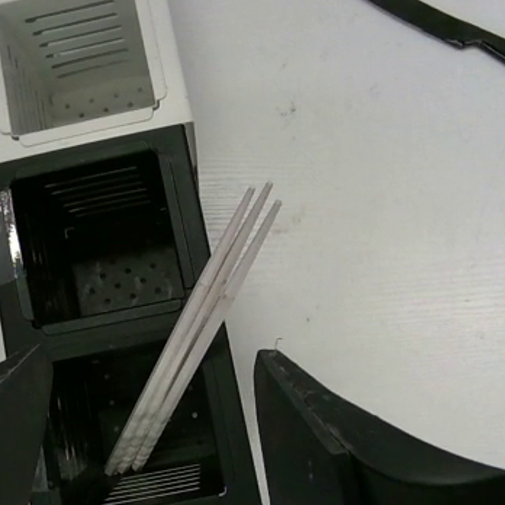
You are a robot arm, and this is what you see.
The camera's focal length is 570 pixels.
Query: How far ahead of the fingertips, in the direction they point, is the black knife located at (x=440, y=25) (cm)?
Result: 33.0
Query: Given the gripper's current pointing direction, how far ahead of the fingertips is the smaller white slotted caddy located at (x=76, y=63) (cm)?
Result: 26.4
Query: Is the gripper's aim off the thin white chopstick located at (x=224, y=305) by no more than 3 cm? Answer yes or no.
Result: No.
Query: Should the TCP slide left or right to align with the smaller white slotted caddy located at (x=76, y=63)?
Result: left
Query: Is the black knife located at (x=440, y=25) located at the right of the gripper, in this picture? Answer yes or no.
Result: Yes.
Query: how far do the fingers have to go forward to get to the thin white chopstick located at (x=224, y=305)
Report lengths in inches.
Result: 2.3
